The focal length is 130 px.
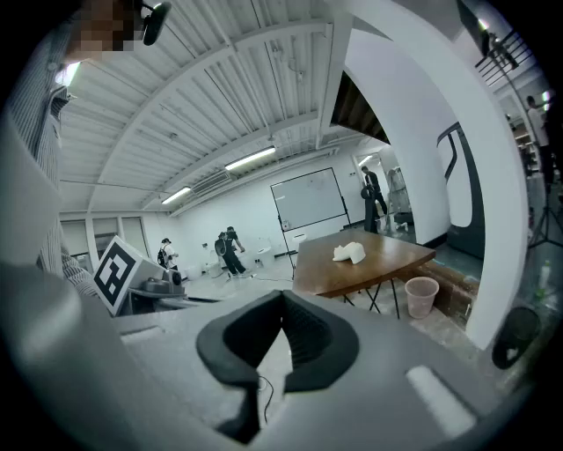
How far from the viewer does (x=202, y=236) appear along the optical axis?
4.24m

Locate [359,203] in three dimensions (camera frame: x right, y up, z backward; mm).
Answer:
(2281, 621, -3632)

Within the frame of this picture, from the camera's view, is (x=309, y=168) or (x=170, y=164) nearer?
(x=170, y=164)

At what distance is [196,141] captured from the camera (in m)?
2.00

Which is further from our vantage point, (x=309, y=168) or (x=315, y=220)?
(x=309, y=168)

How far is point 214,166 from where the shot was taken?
3080mm

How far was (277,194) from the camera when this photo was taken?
2404 mm

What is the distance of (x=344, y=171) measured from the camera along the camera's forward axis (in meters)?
3.65

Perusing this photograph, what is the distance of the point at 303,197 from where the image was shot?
7.721ft

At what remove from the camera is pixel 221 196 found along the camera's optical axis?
13.484ft

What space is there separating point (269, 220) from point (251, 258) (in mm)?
1248

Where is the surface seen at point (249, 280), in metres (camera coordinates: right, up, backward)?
(-0.737, -1.227, -2.749)

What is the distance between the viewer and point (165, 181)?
265.1 cm

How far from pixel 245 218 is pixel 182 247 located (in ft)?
8.98

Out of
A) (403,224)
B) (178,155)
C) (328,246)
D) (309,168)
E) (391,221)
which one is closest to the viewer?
(328,246)

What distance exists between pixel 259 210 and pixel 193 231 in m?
2.61

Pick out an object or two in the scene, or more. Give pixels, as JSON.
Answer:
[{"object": "pink bin", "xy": [421, 297]}]

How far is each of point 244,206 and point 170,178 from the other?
2.21 m
